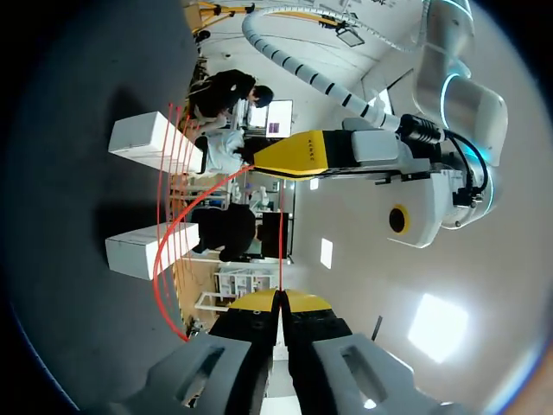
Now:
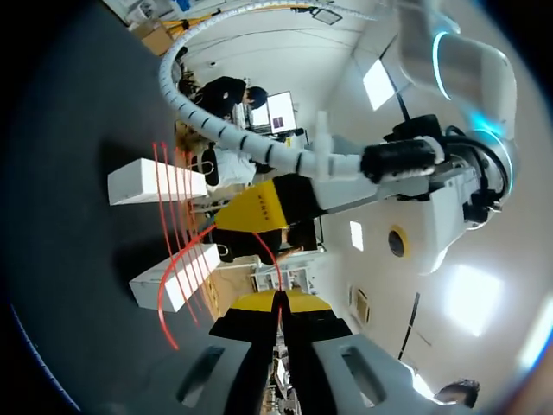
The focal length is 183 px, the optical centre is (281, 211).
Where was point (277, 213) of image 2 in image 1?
[322, 156]
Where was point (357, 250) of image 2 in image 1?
[324, 267]
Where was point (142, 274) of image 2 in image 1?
[120, 234]
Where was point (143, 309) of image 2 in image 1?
[113, 271]
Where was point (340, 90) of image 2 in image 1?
[341, 110]
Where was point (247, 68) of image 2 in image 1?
[258, 68]
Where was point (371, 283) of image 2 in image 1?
[334, 301]
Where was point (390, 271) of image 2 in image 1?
[355, 292]
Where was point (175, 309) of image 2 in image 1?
[150, 276]
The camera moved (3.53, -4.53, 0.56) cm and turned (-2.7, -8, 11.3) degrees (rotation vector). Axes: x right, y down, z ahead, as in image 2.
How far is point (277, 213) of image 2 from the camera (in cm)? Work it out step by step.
Same point in image 1: (322, 156)
Lens distortion: small
Corrected for the turn = (322, 156) rotated by (2.7, 8, -11.3) degrees = (337, 134)
Shift in y = 134 - 213 = -79 px
Pixels from centre = 134 - 211 = -77 px
Depth = (focal length * move down - pixels from centre * move ahead) / shift = (183 * (-4.53) - (-77) * 0.56) / (-79) = (-828.99 - (-43.12)) / (-79) = -785.87 / (-79) = 9.9 cm
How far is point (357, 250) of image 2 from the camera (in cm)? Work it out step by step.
Same point in image 1: (324, 267)
Lens distortion: too large to triangulate
Depth ~ 377.9 cm
